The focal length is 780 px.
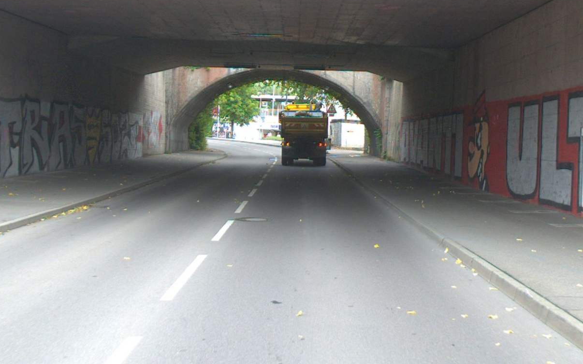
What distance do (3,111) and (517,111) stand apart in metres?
14.1

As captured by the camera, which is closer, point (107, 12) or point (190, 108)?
point (107, 12)

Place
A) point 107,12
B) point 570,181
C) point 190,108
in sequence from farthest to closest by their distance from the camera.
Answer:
point 190,108, point 107,12, point 570,181

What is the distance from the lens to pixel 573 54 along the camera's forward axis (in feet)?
53.3

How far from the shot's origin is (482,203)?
61.9 ft

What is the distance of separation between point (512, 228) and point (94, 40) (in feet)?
62.0

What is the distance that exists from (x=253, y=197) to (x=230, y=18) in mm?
4948

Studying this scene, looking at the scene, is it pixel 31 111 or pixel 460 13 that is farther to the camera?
pixel 31 111

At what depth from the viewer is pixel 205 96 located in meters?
53.9

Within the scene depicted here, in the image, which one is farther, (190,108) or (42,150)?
(190,108)

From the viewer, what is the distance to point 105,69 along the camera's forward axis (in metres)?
33.0

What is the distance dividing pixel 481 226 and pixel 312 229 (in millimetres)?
2967

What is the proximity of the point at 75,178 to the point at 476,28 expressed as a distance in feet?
42.8

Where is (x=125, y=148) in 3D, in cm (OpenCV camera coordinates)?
(-798, -154, 3774)

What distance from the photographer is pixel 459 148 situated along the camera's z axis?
27.4 metres

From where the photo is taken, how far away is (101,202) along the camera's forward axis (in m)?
18.9

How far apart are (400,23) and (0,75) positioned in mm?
11232

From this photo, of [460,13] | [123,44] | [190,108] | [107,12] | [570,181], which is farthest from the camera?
[190,108]

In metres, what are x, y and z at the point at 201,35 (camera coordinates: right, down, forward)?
(-3.03, -4.75, 26.29)

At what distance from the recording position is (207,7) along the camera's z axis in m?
20.1

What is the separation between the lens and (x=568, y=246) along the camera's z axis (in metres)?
11.0

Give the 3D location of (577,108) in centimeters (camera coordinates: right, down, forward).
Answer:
(594, -146, 1600)

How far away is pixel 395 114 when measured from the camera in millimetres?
47973
